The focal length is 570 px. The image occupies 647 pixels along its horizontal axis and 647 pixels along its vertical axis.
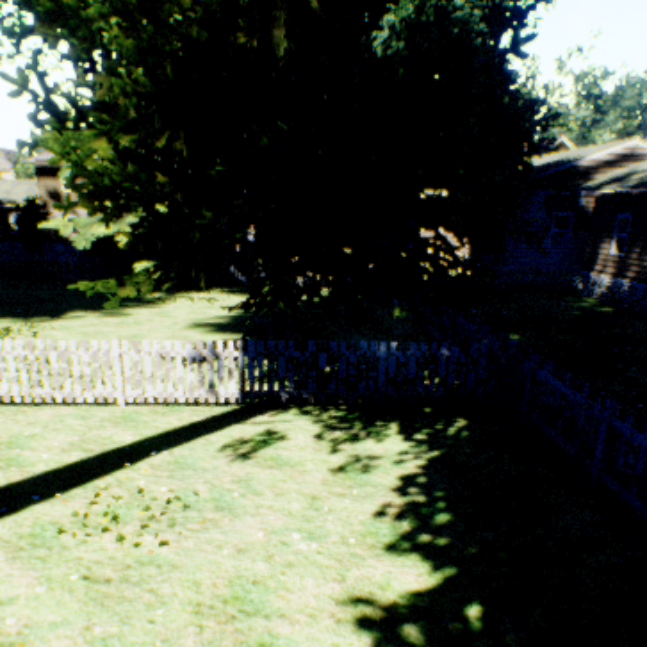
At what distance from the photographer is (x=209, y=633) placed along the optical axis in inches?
190

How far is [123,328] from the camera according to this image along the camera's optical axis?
17.8 meters

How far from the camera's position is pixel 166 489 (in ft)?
24.5

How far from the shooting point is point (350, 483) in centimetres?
784

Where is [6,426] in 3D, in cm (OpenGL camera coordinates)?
(-555, -186, -963)

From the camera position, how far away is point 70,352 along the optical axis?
34.5ft

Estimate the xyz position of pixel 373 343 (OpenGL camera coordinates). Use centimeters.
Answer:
(92, -46, -1083)

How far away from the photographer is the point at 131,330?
17576 mm

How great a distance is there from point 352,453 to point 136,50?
7.81m

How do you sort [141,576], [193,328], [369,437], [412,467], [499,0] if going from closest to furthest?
[141,576] → [412,467] → [369,437] → [193,328] → [499,0]

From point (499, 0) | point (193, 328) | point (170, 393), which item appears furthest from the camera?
point (499, 0)

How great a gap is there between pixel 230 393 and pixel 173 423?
1.31 m

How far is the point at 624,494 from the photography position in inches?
282

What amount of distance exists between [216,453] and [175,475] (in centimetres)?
91

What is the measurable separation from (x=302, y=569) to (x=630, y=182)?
21637 millimetres

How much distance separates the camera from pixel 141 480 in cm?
778

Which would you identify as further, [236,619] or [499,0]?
[499,0]

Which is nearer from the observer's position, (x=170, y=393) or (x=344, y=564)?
(x=344, y=564)

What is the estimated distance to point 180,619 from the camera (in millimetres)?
4985

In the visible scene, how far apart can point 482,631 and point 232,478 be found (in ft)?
13.4

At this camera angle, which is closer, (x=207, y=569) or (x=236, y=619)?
(x=236, y=619)

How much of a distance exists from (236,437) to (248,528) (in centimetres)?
291

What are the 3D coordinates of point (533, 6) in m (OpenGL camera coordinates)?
(13.84, 20.49, -41.80)
